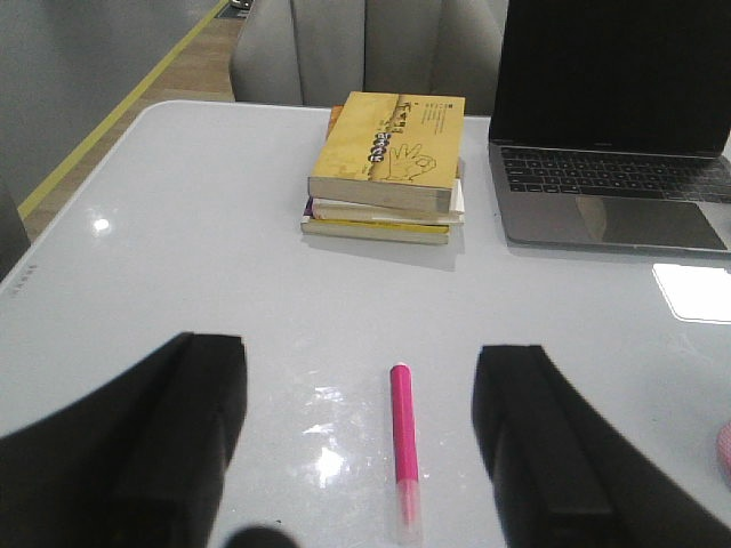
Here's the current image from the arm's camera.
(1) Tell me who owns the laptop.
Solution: Can't tell from the photo.
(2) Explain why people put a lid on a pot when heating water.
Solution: A lid traps heat, so the water boils faster.
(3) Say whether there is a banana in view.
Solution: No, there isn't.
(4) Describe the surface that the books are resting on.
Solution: They are on a smooth, light-coloured tabletop.
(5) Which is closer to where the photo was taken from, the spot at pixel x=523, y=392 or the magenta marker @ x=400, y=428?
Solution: The spot at pixel x=523, y=392.
